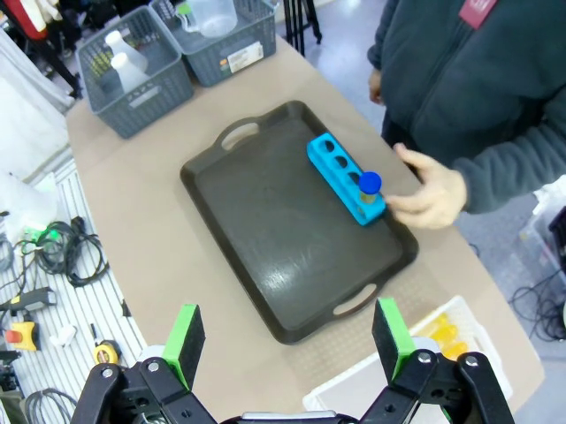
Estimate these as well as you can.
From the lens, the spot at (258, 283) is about 54 centimetres away.
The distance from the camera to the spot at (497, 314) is 48 centimetres.
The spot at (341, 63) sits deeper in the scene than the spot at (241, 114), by 114 centimetres.
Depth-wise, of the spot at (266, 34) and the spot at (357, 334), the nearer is the spot at (357, 334).
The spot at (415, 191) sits 57 centimetres from the camera.
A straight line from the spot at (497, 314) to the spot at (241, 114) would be 65 centimetres long.
